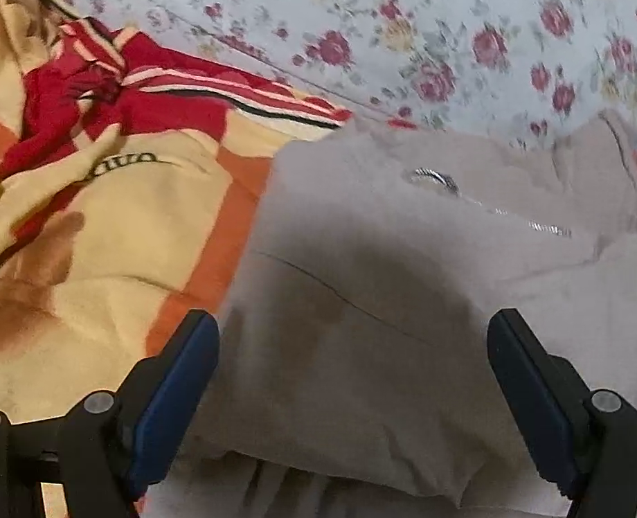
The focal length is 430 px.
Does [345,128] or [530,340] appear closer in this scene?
[530,340]

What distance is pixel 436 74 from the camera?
269 mm

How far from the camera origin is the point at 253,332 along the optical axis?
0.486 feet

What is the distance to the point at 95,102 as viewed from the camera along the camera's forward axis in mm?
267

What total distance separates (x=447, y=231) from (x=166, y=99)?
0.698 feet

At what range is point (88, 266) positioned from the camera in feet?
0.578

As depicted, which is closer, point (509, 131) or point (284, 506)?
point (284, 506)

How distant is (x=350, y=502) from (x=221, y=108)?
0.821ft

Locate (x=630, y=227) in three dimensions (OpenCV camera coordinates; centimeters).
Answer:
(21.6, -1.5, 23.9)

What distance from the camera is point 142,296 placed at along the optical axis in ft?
0.568

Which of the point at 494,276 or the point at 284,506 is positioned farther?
the point at 494,276

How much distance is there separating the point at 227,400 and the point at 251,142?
180 mm

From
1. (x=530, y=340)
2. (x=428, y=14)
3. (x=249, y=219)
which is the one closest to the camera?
(x=530, y=340)

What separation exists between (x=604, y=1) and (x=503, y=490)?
0.327 m

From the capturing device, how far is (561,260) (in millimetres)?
215

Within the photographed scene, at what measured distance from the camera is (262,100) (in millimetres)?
291

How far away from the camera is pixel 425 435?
146 millimetres

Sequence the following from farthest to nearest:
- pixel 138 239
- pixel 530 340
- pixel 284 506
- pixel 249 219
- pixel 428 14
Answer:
1. pixel 428 14
2. pixel 249 219
3. pixel 138 239
4. pixel 284 506
5. pixel 530 340

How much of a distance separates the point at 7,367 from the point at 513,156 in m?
0.302

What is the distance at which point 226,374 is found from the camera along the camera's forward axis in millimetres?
138

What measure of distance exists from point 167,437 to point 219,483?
0.059 m

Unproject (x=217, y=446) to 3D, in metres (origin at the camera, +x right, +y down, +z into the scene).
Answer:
(-0.034, 0.063, 0.131)

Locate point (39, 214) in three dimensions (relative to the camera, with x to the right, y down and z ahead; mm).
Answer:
(-151, -18, 194)
